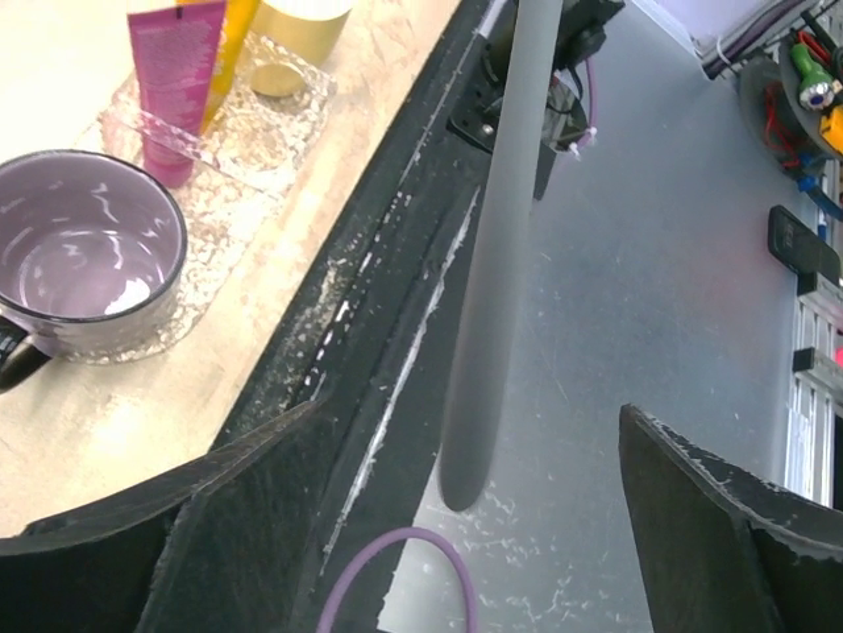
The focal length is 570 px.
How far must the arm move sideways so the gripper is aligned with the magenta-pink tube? 5.8in to the left
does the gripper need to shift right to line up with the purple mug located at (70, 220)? nope
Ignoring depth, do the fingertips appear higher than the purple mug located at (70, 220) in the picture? nope
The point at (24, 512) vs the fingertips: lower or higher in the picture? lower
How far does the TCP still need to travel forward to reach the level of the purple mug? 6.7in
